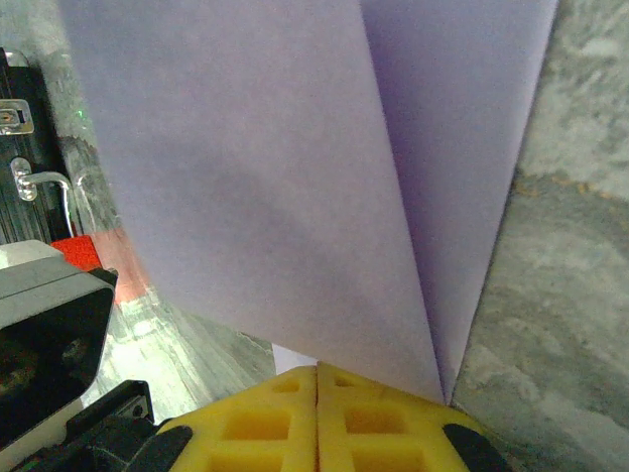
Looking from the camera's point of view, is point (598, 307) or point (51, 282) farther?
point (51, 282)

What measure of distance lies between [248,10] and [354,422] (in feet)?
0.235

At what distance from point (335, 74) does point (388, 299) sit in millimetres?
39

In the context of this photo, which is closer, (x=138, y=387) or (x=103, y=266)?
(x=138, y=387)

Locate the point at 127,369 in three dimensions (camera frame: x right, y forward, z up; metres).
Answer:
(-0.173, 0.363, -0.124)

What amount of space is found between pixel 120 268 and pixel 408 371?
24.9 centimetres

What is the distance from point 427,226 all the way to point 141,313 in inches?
9.29

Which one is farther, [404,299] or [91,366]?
[91,366]

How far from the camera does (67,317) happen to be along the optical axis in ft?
0.361

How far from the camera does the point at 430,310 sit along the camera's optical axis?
0.218 feet

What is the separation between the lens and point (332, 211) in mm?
69

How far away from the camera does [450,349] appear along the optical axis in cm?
6.5

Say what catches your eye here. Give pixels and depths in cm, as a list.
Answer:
- sheet [263,173]: 7.1 cm

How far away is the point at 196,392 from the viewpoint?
198 mm

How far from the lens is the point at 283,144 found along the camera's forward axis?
0.222 ft

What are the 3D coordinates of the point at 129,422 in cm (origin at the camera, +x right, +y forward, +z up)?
(-6.7, 14.2, -6.8)

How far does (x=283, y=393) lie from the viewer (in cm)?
7.5

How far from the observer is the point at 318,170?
6.8cm
